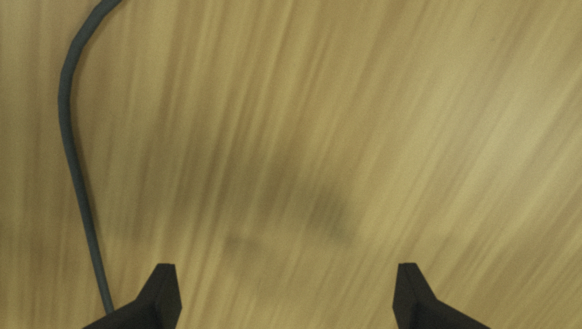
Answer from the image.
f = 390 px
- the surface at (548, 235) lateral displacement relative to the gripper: Right by 0.118 metres.
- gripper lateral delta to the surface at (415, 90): Right by 0.049 metres.
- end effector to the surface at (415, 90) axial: 0.030 metres.
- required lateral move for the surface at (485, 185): Right.
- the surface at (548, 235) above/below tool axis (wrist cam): Up by 0.003 metres.
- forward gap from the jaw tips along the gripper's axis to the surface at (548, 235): 0.029 metres.
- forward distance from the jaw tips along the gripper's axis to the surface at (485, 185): 0.030 metres.
